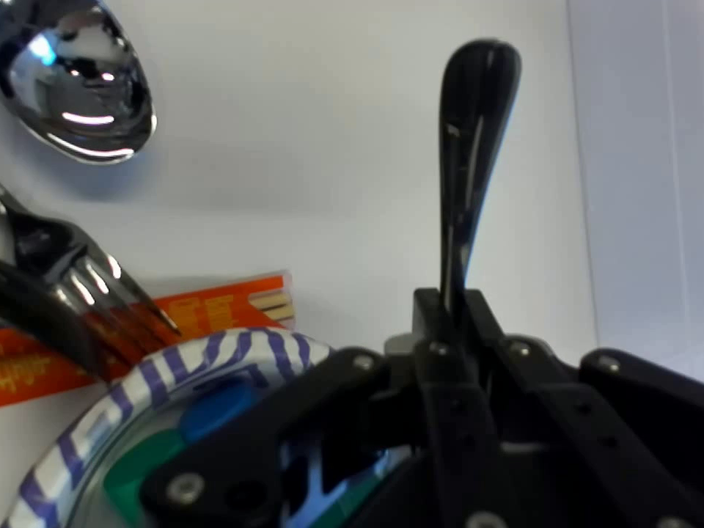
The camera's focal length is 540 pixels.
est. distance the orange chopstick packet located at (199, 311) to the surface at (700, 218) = 0.39 meters
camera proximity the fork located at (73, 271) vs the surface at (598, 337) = the fork located at (73, 271)
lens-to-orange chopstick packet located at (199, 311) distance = 0.22 meters
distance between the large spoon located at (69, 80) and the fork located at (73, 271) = 0.07 meters
